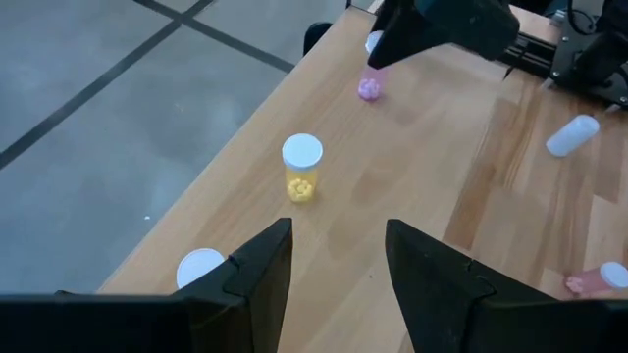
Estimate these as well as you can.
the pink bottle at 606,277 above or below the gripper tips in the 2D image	below
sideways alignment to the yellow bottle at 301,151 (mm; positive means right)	-20
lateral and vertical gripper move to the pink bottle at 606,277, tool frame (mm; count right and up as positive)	[293, -154]
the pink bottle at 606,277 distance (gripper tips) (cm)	37.7
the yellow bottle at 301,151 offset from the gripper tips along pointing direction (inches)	4.1
